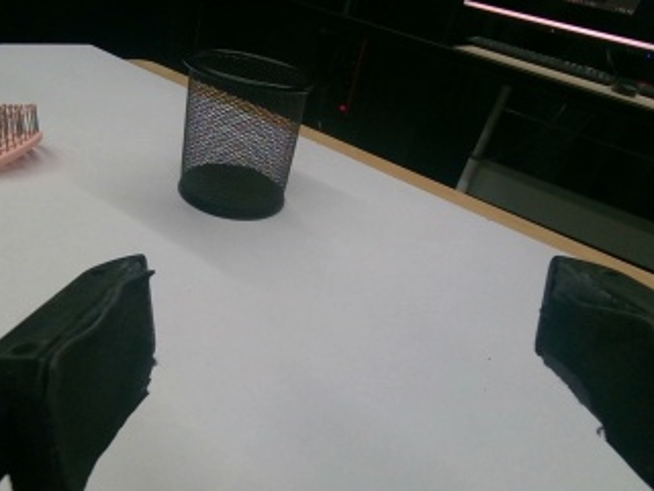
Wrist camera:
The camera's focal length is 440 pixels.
Question: how much farther is the spot at (569, 179) compared to the spot at (524, 426)
Answer: 55.7 inches

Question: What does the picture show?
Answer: A black mesh holder and part of a pink bristled brush sit on a white surface, with two dark gripper fingers in the foreground and a keyboard in the dim background.

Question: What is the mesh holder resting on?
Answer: The mesh holder is resting on a white tabletop surface.

Question: What distance is the spot at (411, 93) from the camera at?
Answer: 69.3 inches

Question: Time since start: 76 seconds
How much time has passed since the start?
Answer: 76 seconds.

Question: The spot at (648, 416) or the spot at (37, 174), which one's closer?
Answer: The spot at (648, 416)

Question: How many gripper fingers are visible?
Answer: Two fingers.

Question: How far from the camera would you say the cup at pixel (242, 131) is?
Answer: 11.3 inches

